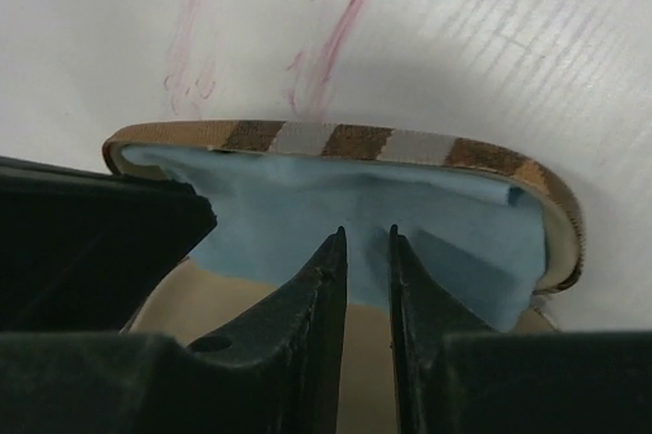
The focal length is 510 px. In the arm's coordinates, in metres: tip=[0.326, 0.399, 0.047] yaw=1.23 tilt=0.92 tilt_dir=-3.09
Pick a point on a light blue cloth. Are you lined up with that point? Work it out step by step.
Light blue cloth: at (472, 228)
Spot straight below the gripper: (377, 243)
Offset right in the picture ≈ 0.031 m
Offset up in the picture ≈ 0.007 m
Picture right, in the arm's axes = (cos(yaw), sin(yaw)) = (cos(1.23), sin(1.23)) = (0.334, 0.942)
Picture up, in the arm's axes = (-sin(yaw), cos(yaw)) = (-0.942, 0.334)
Move = offset right × picture right + offset up × picture up = 0.031 × (0.334, 0.942) + 0.007 × (-0.942, 0.334) = (0.004, 0.032) m
Goal = tip + move = (0.326, 0.399) + (0.004, 0.032) = (0.330, 0.431) m
Distance to move = √(0.004² + 0.032²) = 0.032 m
Lined up (within 0.02 m)? 0.032 ≥ 0.02, so no
